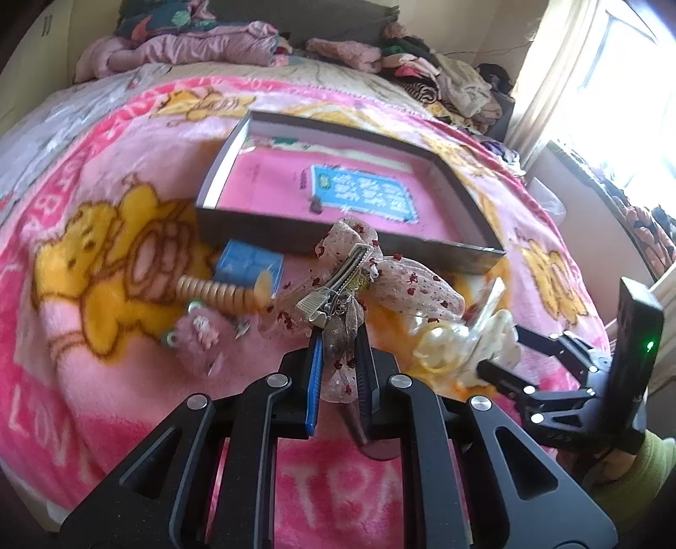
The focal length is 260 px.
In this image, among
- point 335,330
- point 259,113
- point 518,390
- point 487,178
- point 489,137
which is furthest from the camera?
point 489,137

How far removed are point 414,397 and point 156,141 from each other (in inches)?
15.79

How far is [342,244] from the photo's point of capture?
5.18 inches

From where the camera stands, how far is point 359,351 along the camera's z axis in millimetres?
96

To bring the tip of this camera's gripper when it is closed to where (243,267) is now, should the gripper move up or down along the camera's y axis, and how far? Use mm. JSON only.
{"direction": "up", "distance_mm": 36}

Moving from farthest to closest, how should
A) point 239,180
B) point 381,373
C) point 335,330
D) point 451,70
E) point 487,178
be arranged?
1. point 451,70
2. point 487,178
3. point 239,180
4. point 335,330
5. point 381,373

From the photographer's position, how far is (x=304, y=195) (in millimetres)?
258

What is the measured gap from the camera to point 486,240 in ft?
0.89

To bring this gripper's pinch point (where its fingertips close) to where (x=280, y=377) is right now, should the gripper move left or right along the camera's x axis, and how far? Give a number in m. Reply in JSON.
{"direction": "left", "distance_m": 0.018}

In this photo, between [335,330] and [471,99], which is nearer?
[335,330]

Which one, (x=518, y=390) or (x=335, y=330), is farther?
(x=518, y=390)

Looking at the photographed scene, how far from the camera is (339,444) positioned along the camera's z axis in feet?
0.44

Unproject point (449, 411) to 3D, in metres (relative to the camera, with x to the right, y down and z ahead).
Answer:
(0.035, 0.045, 0.068)

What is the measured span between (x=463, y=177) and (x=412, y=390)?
0.49 meters

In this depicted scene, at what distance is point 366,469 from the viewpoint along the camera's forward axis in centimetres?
12.8

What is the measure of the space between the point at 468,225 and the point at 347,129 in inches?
8.62

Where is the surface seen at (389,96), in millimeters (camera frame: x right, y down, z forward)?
(212, -709, 886)

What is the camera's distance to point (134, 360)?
0.12 metres

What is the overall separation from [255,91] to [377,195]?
44.6 centimetres

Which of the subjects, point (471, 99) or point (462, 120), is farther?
point (462, 120)

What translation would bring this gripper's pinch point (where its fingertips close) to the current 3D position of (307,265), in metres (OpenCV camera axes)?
(-0.024, -0.038, 0.076)

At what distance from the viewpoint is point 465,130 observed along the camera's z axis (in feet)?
4.48

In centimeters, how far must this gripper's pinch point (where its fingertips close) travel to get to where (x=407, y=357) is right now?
8.1

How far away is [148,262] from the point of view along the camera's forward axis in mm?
163

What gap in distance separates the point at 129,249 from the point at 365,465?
23.5cm

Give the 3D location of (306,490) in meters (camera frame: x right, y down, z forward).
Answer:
(-0.018, 0.130, 0.112)

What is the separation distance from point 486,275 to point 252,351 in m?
0.26
